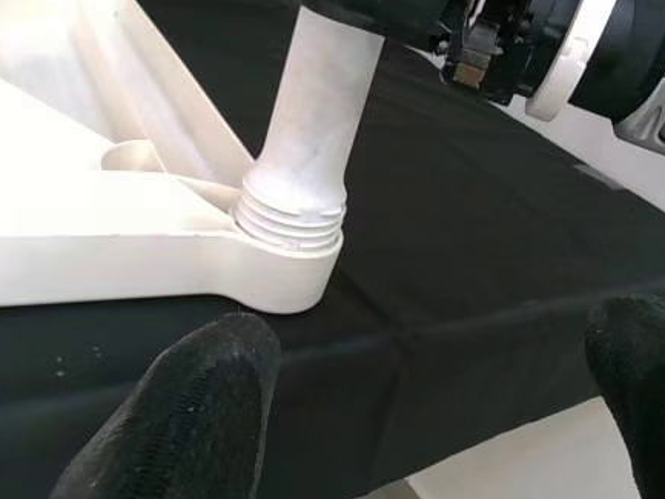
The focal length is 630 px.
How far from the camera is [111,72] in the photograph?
1.416 ft

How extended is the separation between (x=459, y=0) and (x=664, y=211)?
0.528 meters

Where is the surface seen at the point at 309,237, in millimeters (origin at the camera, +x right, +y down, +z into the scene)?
(-10, -6, 287)

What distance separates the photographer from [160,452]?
2.63 inches

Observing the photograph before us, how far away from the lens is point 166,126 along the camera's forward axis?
394 mm

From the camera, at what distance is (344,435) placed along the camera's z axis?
306mm

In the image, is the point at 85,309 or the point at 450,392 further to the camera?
the point at 450,392

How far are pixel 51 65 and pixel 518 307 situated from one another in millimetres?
349

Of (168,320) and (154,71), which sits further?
(154,71)

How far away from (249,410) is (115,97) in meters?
0.373

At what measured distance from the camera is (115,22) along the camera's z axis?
51.9 cm

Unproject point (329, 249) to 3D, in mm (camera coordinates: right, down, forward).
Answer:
(-1, 0, 298)

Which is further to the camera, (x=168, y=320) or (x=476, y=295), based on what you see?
(x=476, y=295)

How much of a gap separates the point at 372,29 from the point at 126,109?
246 millimetres

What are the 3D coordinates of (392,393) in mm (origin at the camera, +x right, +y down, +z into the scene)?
(31, 74, 320)

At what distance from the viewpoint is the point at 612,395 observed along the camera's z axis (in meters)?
0.090

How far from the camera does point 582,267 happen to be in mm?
462

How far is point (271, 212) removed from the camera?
282 millimetres

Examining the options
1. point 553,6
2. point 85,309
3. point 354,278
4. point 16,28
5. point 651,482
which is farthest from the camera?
point 16,28

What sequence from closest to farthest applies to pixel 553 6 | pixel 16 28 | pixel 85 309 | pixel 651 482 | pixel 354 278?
pixel 651 482, pixel 553 6, pixel 85 309, pixel 354 278, pixel 16 28

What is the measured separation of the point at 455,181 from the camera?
53.6 centimetres

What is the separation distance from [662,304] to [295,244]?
0.682 ft
